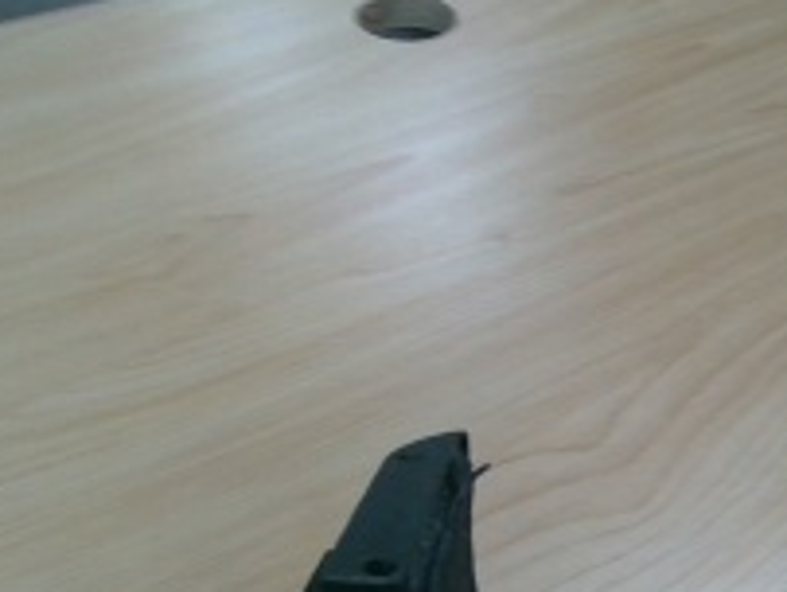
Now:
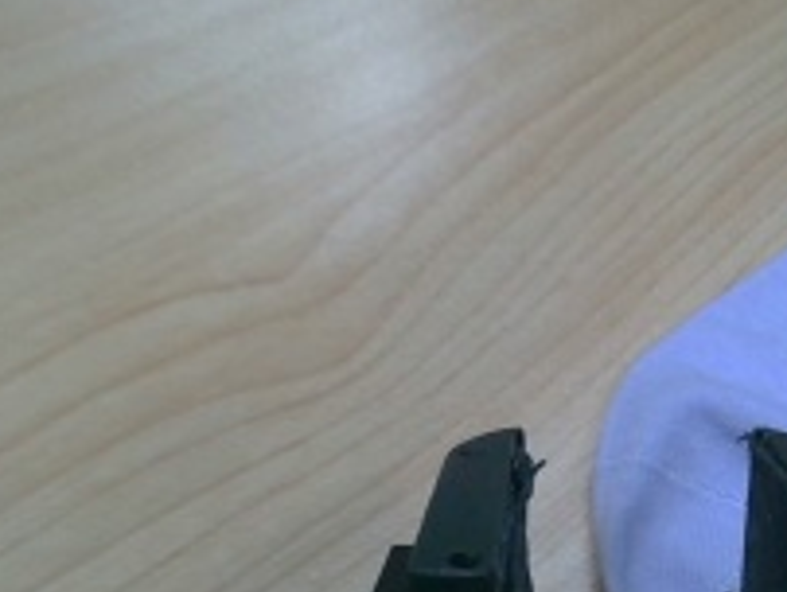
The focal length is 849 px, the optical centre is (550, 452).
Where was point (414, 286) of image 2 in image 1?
[680, 460]
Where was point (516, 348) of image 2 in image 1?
[748, 507]
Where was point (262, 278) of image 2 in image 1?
[583, 446]
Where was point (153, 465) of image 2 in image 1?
[533, 560]
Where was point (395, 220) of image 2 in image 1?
[662, 415]
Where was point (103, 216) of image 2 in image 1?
[474, 394]
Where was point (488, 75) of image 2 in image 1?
[710, 320]
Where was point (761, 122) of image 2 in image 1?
out of view
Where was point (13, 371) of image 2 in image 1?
hidden
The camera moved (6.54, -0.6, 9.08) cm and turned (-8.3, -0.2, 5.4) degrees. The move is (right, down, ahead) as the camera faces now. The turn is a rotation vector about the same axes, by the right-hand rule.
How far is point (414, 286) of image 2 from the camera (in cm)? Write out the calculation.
Same point in image 1: (680, 460)
Lens distortion: small
Corrected for the turn = (680, 460) rotated by (8.3, 0.2, -5.4) degrees = (679, 324)
Parallax in x = 679 - 414 = 265 px
Pixels from centre = 679 - 550 = 129 px
Depth = (focal length * move right - pixels from centre * move ahead) / parallax = (849 * 6.54 - 129 * 9.08) / 265 = (5552.46 - 1171.32) / 265 = 4381.14 / 265 = 16.5 cm
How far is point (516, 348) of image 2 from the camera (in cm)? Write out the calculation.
Same point in image 1: (748, 507)
Lens distortion: small
Corrected for the turn = (748, 507) rotated by (8.3, 0.2, -5.4) degrees = (750, 365)
Parallax in x = 750 - 516 = 234 px
Pixels from centre = 750 - 550 = 200 px
Depth = (focal length * move right - pixels from centre * move ahead) / parallax = (849 * 6.54 - 200 * 9.08) / 234 = (5552.46 - 1816) / 234 = 3736.46 / 234 = 16.0 cm
